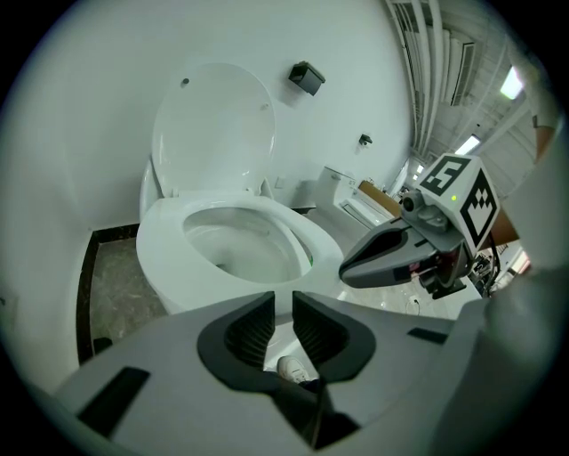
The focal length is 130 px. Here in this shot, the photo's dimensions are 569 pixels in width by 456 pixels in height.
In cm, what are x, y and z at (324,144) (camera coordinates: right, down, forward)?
(35.6, -71.4, 102.3)

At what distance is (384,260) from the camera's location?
0.374ft

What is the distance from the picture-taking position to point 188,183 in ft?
1.09

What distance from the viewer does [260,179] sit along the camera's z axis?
475 millimetres

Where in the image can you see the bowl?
[164, 287]

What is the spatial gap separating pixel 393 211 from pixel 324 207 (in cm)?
140.7

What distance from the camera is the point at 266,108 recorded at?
1.166 ft

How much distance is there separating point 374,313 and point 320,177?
109.3 centimetres

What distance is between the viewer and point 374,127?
1252 millimetres

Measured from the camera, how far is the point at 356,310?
6.7 cm

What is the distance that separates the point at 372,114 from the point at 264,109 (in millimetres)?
1526

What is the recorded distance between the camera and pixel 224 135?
0.34 metres

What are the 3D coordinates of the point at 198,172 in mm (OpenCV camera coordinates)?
(-252, -164, 344)

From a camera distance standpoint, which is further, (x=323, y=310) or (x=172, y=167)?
(x=172, y=167)

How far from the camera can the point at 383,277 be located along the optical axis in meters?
0.11

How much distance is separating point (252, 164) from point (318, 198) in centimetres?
76.5

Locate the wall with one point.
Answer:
[80, 107]

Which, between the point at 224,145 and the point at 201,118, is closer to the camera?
the point at 201,118

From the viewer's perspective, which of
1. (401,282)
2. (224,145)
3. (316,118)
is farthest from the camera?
(316,118)
